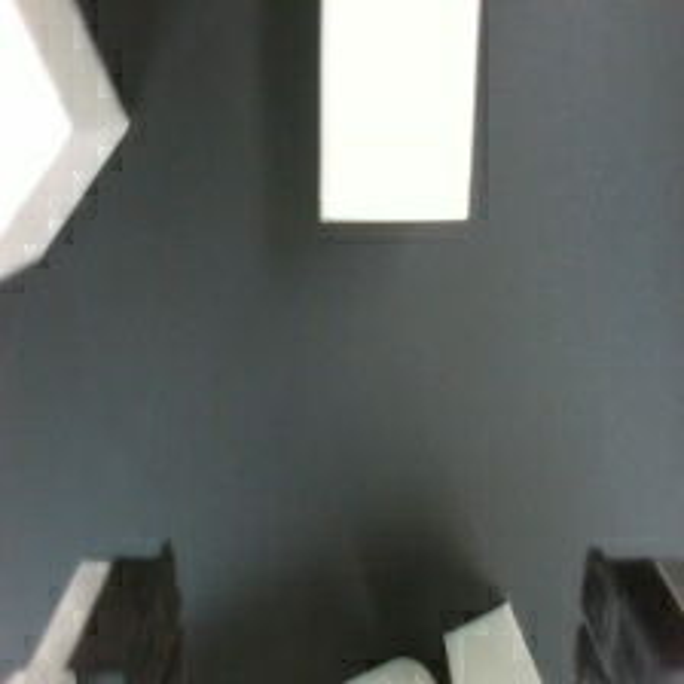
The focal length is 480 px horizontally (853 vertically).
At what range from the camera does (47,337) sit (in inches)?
5.05

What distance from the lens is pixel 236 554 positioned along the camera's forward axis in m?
0.139

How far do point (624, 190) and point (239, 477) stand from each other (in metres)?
0.116

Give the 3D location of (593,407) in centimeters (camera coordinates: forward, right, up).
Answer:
(14.1, 7.2, -1.2)

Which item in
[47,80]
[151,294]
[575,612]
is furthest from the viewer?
[575,612]

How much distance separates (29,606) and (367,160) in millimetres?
121

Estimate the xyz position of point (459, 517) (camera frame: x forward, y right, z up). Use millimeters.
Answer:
(142, 33, -30)

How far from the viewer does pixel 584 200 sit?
0.133 m

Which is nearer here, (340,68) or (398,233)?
(340,68)

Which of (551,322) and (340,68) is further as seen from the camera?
(551,322)

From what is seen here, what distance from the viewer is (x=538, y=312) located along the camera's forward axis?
0.446 ft

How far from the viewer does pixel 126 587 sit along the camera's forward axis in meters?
0.074

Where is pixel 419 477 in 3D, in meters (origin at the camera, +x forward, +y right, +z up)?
(0.140, 0.021, -0.023)

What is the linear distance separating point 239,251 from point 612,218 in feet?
0.336

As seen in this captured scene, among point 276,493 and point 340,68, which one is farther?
point 276,493

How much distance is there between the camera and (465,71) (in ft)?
0.315

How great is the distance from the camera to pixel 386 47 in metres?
0.095

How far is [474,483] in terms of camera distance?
0.141m

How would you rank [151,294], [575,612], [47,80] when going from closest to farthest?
[47,80] < [151,294] < [575,612]

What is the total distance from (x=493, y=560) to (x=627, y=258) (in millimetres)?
62

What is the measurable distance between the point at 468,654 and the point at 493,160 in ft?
0.259

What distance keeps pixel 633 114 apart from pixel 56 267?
6.10 inches

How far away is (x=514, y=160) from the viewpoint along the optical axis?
130mm
